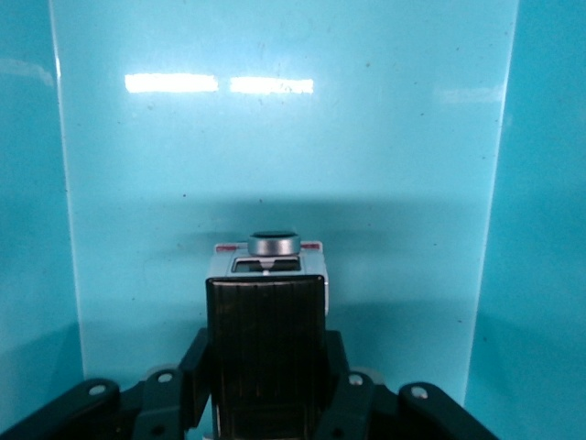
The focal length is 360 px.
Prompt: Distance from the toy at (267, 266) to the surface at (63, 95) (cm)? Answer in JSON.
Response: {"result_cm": 12.4}

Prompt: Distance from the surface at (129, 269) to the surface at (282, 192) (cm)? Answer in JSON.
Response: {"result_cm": 8.7}

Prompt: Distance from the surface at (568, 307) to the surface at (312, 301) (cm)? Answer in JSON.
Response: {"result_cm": 10.3}

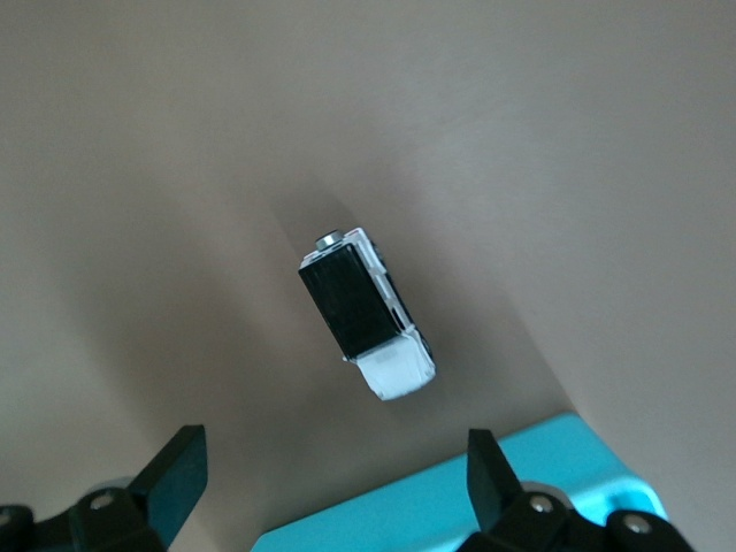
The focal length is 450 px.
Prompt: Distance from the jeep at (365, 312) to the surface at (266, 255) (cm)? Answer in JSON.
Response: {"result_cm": 10.4}

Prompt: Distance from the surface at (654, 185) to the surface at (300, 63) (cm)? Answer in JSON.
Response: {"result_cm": 26.3}

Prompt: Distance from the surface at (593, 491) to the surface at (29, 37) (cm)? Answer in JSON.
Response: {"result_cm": 49.8}

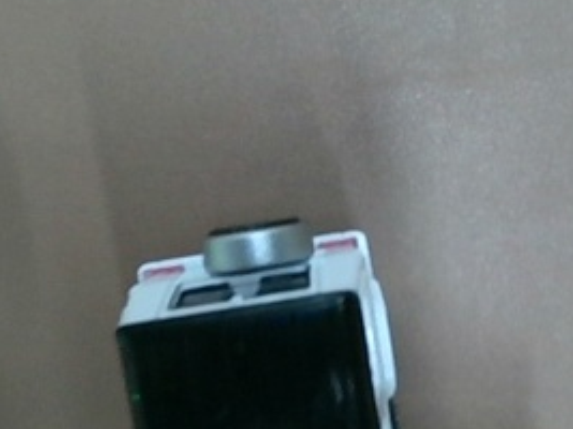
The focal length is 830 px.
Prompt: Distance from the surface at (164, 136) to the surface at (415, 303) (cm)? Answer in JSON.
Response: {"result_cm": 6.8}

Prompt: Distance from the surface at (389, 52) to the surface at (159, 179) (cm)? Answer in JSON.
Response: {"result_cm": 5.9}

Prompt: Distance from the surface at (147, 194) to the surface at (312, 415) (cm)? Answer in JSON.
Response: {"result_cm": 7.5}

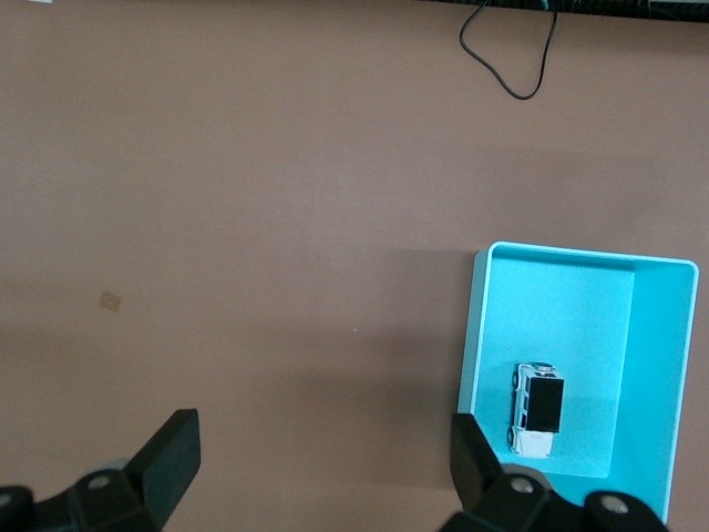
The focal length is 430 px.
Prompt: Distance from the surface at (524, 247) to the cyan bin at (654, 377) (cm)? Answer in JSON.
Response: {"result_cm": 24.6}

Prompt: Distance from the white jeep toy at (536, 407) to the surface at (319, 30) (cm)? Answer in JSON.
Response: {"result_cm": 58.6}

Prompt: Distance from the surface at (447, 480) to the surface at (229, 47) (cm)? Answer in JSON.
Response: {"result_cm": 68.4}

